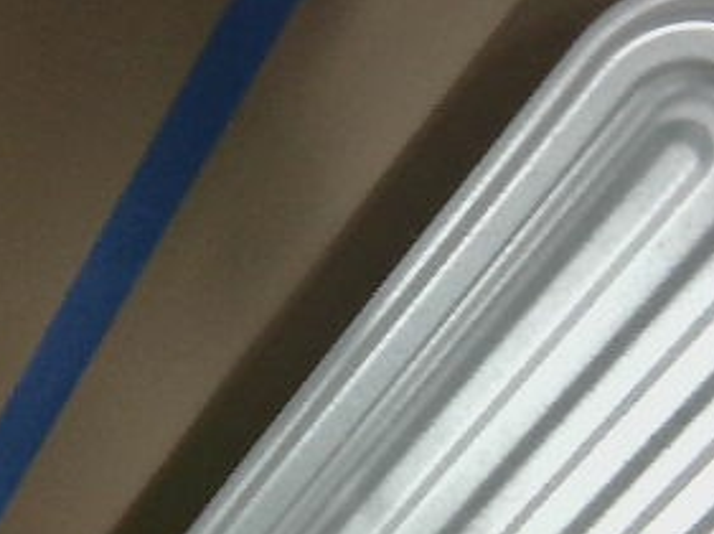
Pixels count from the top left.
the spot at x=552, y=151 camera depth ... 0.213 m
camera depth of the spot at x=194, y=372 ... 0.230 m
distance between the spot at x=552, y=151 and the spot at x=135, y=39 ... 0.076 m
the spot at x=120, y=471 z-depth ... 0.237 m
